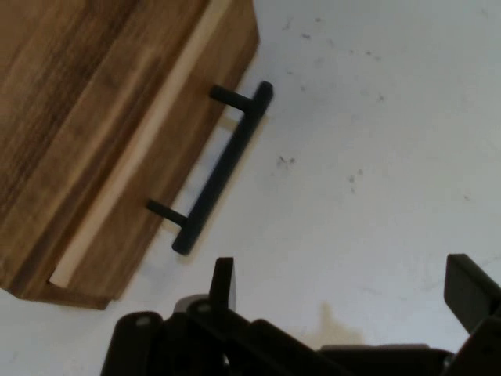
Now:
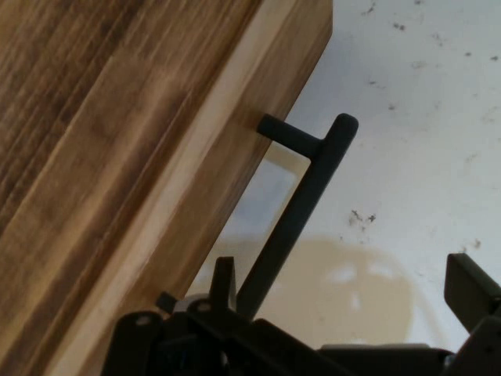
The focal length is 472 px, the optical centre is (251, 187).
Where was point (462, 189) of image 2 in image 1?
[350, 135]
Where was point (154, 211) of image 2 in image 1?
[144, 130]
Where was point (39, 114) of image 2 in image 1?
[71, 76]
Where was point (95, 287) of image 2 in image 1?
[108, 176]
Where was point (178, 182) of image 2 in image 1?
[159, 113]
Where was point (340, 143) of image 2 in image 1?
[262, 99]
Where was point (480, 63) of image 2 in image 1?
[358, 56]
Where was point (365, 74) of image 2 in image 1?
[285, 67]
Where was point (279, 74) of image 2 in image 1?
[222, 57]
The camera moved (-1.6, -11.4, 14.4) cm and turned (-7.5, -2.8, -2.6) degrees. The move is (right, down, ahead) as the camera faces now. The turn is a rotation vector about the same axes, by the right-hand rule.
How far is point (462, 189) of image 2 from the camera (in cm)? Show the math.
In image 1: (350, 135)
Lens distortion: small
Without the rotation = (350, 135) rotated by (7.5, 2.8, 2.6) degrees = (381, 75)
Parallax in y = 75 − 189 = -114 px
Pixels from centre = 75 − 187 = -112 px
Depth = (focal length × move down − pixels from centre × move ahead) ÷ parallax = (472 × (-11.4) − (-112) × 14.4) ÷ (-114) = (-5380.8 − (-1612.8)) ÷ (-114) = -3768 ÷ (-114) = 33.1 cm
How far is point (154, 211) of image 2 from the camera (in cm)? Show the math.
In image 1: (144, 130)
Lens distortion: small
Without the rotation = (144, 130) rotated by (7.5, 2.8, 2.6) degrees = (170, 62)
Parallax in y = 62 − 211 = -149 px
Pixels from centre = 62 − 187 = -125 px
Depth = (focal length × move down − pixels from centre × move ahead) ÷ parallax = (472 × (-11.4) − (-125) × 14.4) ÷ (-149) = (-5380.8 − (-1800)) ÷ (-149) = -3580.8 ÷ (-149) = 24.0 cm
